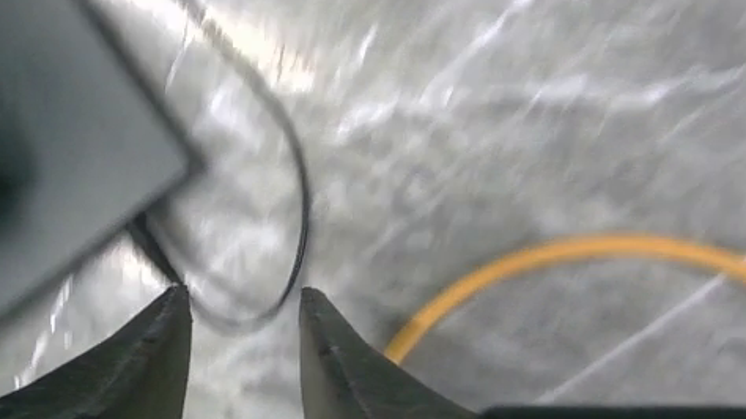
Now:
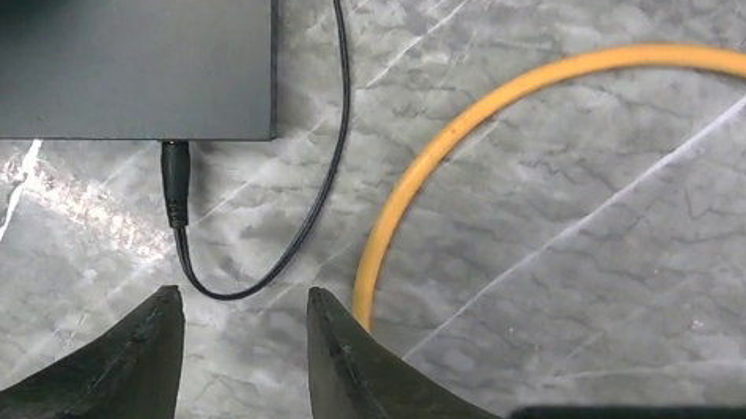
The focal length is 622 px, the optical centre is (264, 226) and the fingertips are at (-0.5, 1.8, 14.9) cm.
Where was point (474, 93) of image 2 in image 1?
[456, 270]
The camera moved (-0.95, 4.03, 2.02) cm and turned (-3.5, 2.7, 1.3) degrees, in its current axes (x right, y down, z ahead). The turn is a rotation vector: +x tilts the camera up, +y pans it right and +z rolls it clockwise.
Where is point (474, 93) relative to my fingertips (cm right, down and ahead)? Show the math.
Match in image 1: (456, 270)
Lens distortion: small
With the camera's turn undone = (456, 270) rotated by (3.5, -2.7, -1.3) degrees = (424, 228)
Shift in y = 228 - 93 = 135 px
Pixels from centre = 228 - 226 = 2 px
Depth = (focal length × move down - pixels from centre × move ahead) / shift = (622 × 4.03 - 2 × 2.02) / 135 = (2506.66 - 4.04) / 135 = 2502.62 / 135 = 18.5 cm
Right of the camera = (x - centre x) × depth / focal length = (474 - 264) × 18.5 / 622 = 6.2 cm
Down from the camera = (y - centre y) × depth / focal length = (93 - 226) × 18.5 / 622 = -4.0 cm
From the fingertips = (right, down, depth) - fingertips = (6.2, -4.0, 18.5) - (-0.5, 1.8, 14.9) = (6.7, -5.8, 3.6) cm
Between the fingers? no
